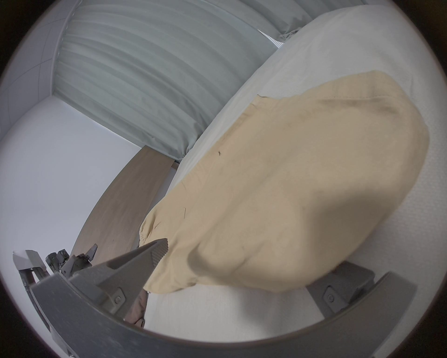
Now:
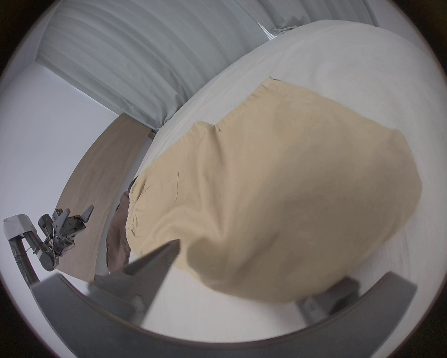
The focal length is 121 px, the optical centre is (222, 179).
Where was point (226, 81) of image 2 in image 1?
[244, 98]
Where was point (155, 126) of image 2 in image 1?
[178, 156]
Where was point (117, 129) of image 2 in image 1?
[140, 162]
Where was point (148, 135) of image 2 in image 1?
[172, 166]
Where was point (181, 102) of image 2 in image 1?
[201, 130]
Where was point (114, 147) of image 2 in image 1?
[137, 180]
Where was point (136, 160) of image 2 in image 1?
[160, 192]
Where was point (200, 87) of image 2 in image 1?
[217, 112]
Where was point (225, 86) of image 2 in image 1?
[245, 104]
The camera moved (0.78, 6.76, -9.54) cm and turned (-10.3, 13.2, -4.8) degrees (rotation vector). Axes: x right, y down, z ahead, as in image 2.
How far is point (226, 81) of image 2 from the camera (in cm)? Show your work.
Match in image 1: (244, 98)
Lens distortion: too large to triangulate
Estimated depth: about 43.7 cm
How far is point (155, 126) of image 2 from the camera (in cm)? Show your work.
Match in image 1: (178, 156)
Lens distortion: too large to triangulate
Estimated depth: about 118.1 cm
